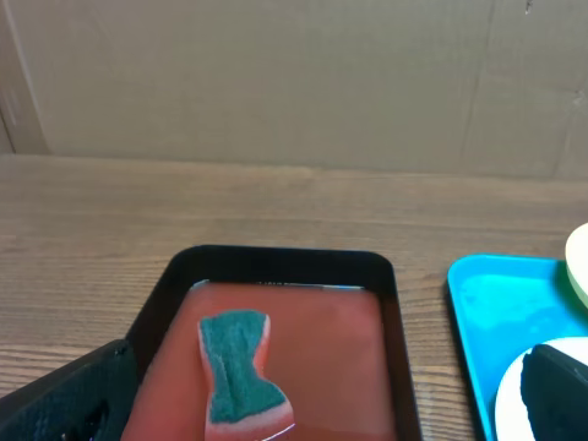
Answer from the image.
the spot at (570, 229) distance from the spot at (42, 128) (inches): 29.9
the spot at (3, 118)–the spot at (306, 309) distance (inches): 23.5
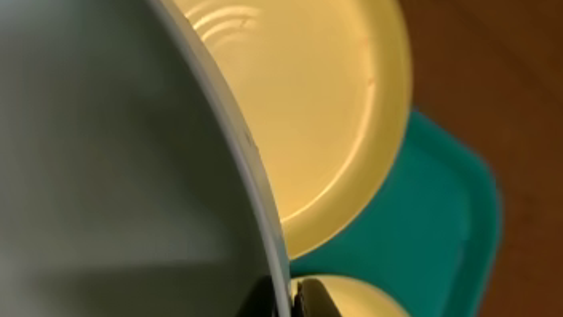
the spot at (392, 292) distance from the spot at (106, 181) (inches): 9.4
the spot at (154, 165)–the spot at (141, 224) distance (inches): 0.6
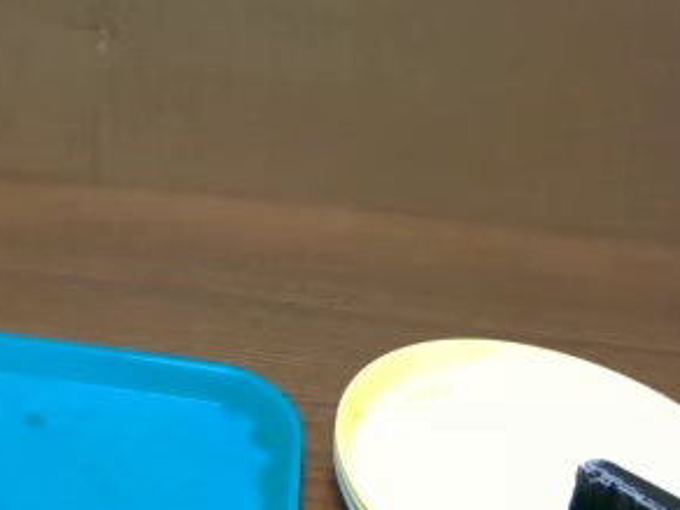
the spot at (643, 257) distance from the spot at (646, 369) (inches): 6.3
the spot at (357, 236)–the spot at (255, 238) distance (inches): 3.1
